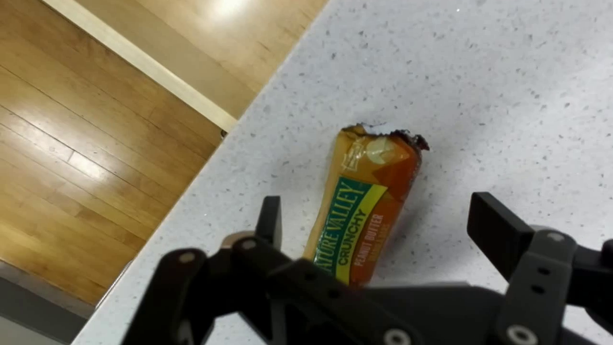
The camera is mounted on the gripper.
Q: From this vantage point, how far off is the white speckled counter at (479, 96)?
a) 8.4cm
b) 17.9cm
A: b) 17.9cm
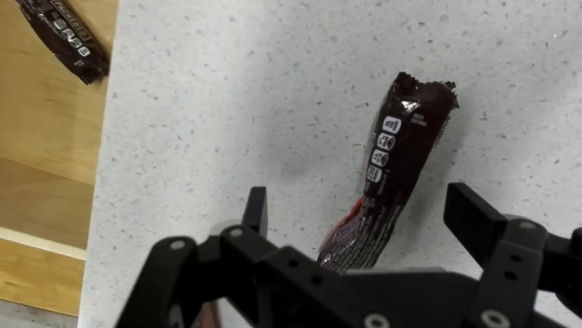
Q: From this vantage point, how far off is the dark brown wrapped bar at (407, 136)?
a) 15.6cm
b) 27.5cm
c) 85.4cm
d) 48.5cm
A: a) 15.6cm
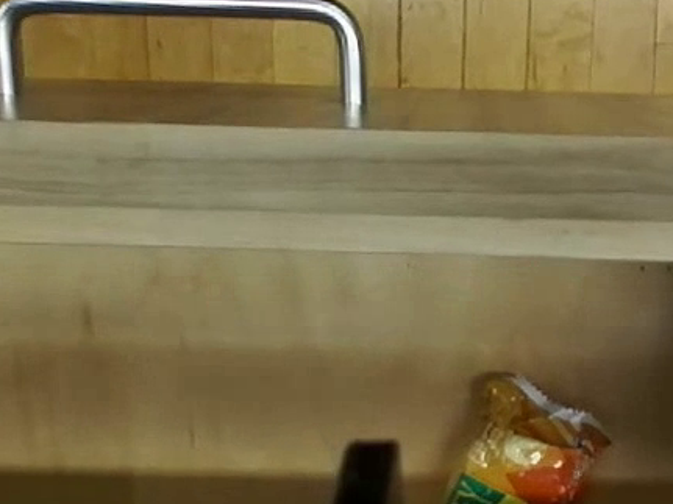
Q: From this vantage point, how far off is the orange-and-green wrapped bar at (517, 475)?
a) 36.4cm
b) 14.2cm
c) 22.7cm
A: a) 36.4cm
